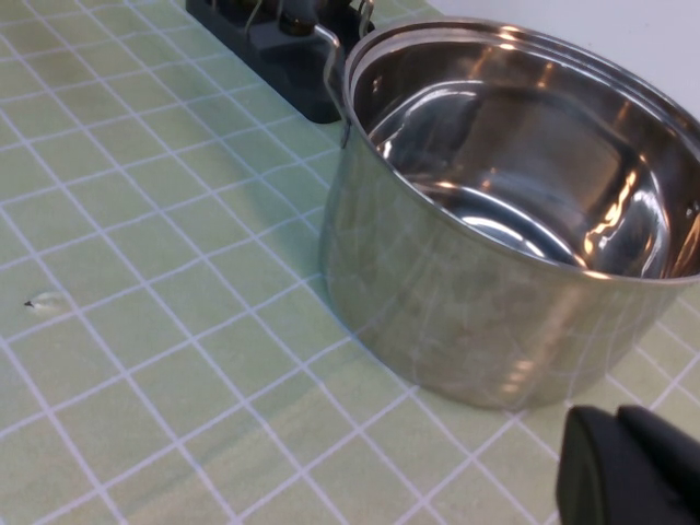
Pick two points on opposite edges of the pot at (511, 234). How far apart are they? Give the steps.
Actual size ≈ 24.4 cm
Edges: (490, 407), (540, 34)
Size in the image = sqrt((540 - 490)^2 + (407 - 34)^2) = 376 px
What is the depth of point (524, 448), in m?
0.37
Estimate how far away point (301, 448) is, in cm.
33.9
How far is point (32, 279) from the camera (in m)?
0.37
